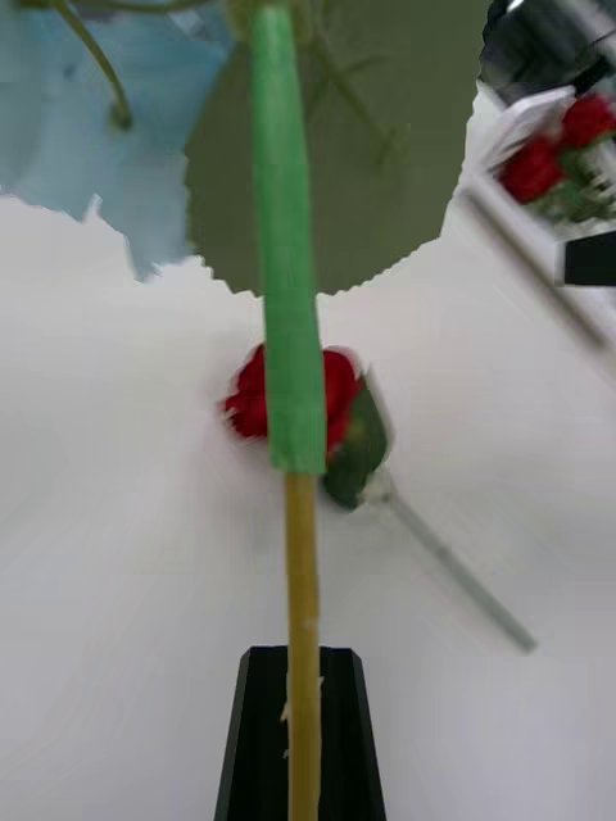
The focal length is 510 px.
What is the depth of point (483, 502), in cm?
44.5
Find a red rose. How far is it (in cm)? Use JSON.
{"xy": [587, 121], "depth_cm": 69.9}
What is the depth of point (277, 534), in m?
0.34
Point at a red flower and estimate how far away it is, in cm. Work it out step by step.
Pixel: (535, 169)
Opposite edges: (509, 191), (555, 152)
Apparent size = sqrt((555 - 509)**2 + (191 - 152)**2) = 60 px
True size ~ 8.9 cm
Distance from the camera = focal length * true size / apparent size = 510 * 8.9 / 60 = 75.7 cm
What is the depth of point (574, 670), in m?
0.41
